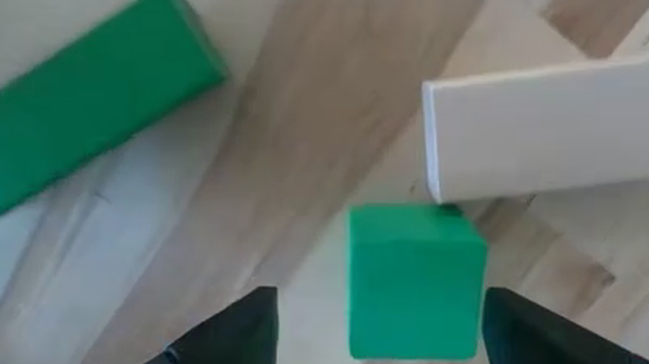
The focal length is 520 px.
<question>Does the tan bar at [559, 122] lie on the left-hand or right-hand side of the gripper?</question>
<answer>right</answer>
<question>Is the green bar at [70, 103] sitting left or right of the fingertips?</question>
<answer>left</answer>
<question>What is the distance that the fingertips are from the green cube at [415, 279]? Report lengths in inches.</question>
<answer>0.4</answer>
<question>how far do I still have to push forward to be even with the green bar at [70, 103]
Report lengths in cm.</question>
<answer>2.5</answer>
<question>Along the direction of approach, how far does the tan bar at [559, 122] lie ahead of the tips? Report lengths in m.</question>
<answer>0.029</answer>
